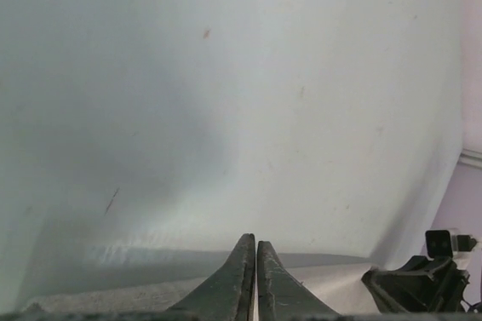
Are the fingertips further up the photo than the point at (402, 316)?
Yes.
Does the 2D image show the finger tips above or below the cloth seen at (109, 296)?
Above.
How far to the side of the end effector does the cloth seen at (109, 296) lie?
Left 5.1 centimetres.
